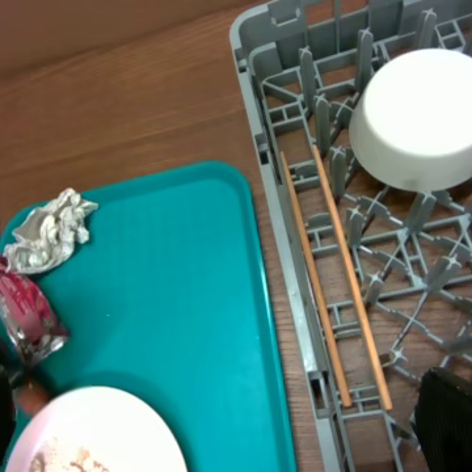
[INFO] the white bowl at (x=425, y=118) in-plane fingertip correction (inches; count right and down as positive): 6.3, -0.7
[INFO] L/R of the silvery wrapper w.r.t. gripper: left
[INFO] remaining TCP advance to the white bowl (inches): 10.3
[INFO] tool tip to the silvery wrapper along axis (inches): 13.8
